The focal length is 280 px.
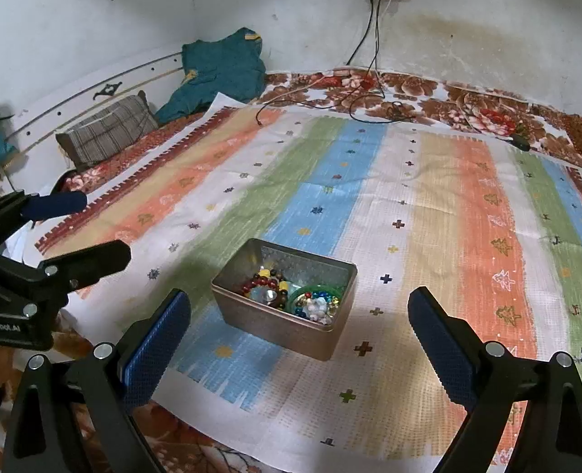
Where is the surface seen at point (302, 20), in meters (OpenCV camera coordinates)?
(0.040, -0.918, 0.932)

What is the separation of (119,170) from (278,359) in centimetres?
72.0

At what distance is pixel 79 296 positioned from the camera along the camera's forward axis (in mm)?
363

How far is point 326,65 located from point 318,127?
511 millimetres

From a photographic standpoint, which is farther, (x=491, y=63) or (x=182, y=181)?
(x=491, y=63)

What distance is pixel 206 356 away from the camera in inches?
11.33

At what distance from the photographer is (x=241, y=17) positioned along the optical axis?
101.8 centimetres

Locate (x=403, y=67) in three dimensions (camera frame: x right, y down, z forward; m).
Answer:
(0.444, -0.667, 0.898)

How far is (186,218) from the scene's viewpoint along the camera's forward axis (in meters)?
0.499

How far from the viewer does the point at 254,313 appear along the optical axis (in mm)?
284

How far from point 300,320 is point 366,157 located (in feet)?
1.535

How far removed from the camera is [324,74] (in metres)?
1.023

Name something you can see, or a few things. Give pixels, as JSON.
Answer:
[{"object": "green bangle", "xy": [316, 300]}]

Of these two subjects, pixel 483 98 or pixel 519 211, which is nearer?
pixel 519 211

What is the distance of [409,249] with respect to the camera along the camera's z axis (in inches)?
15.54

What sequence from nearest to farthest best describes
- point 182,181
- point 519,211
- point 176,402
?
point 176,402 < point 519,211 < point 182,181

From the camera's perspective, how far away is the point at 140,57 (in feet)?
3.006

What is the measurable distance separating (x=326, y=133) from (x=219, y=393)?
66.4cm
